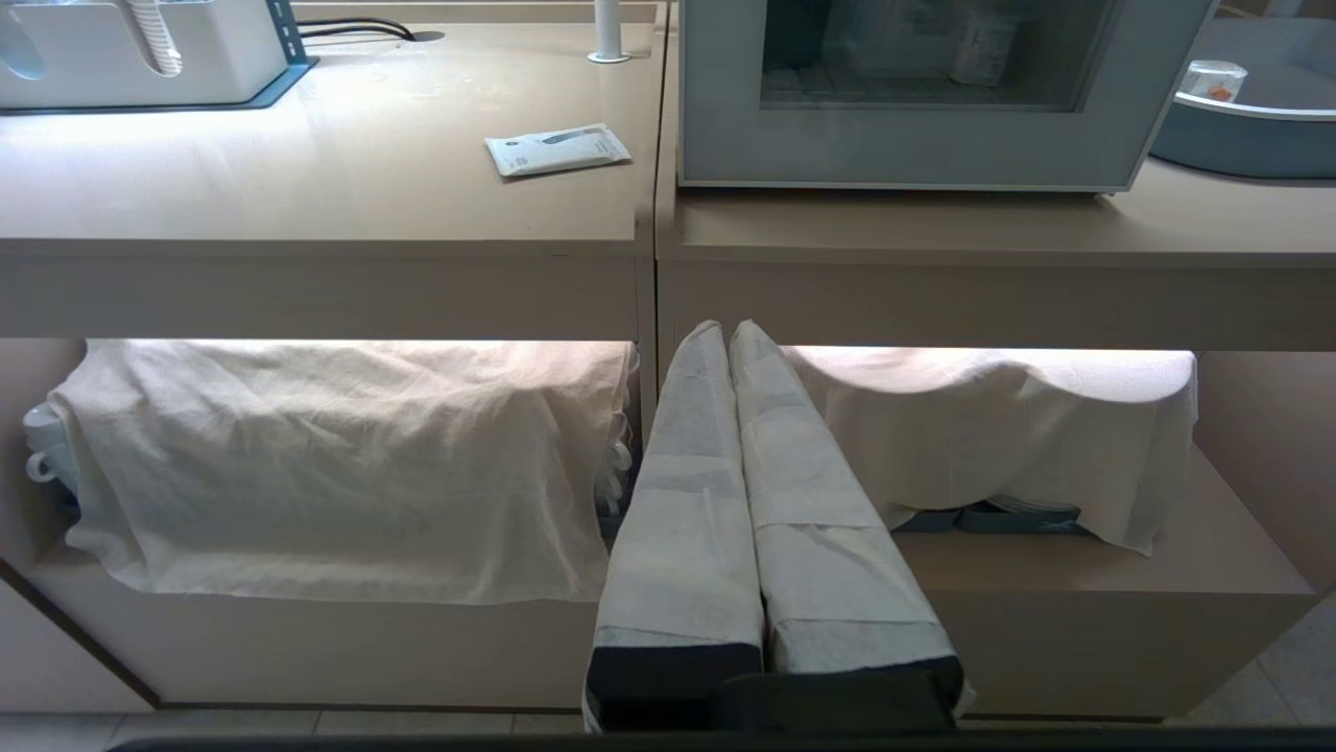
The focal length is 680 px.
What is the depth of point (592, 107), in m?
0.75
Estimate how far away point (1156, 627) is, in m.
0.91
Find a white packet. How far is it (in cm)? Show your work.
Location: (577, 147)
Endpoints: (494, 158), (620, 141)
Span in the image = sqrt((620 - 494)**2 + (158 - 141)**2) = 127 px
Physical span ~ 11.9 cm
Depth = focal length * physical span / span in the image = 680 * 11.9 / 127 = 63.7 cm
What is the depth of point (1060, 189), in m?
0.56
